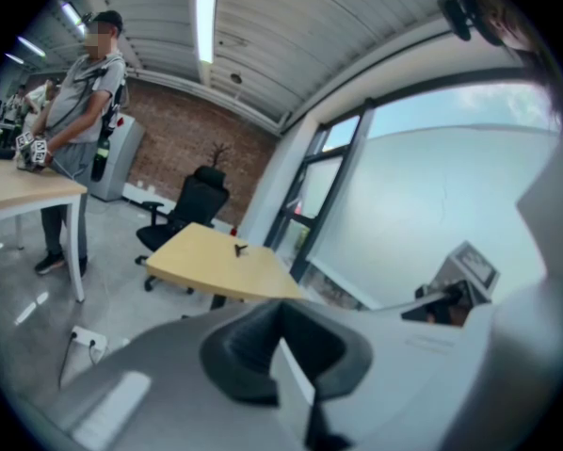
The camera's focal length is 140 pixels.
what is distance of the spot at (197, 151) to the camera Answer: 2.41 metres
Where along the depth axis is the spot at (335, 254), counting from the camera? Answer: 1.09 metres
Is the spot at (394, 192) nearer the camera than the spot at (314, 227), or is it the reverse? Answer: the spot at (394, 192)
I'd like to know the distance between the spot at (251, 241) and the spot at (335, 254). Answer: 1.30 metres
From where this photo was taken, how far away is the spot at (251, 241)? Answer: 2.05 metres
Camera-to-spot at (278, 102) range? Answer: 2.20 metres
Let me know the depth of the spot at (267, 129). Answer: 2.72 metres
